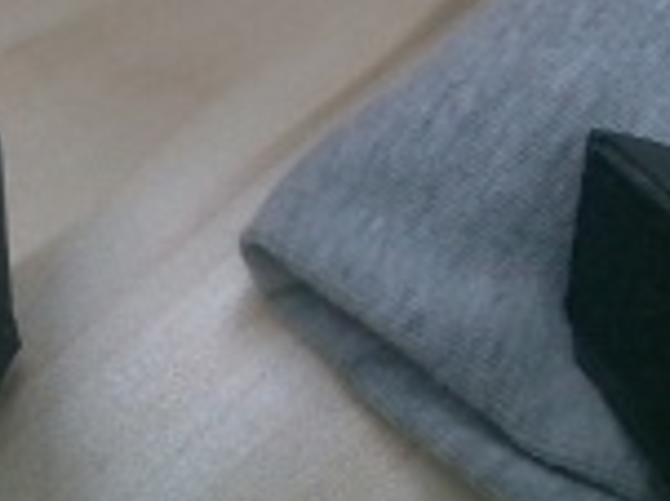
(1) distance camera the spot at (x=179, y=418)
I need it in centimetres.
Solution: I'd estimate 10.7cm.
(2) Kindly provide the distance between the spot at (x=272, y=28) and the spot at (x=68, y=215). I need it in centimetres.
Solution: I get 3.8cm.
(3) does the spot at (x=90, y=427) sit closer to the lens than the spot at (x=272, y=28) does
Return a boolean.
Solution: True
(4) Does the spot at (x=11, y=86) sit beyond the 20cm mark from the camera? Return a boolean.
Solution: False
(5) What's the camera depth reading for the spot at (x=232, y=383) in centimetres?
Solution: Somewhere near 11.0cm.
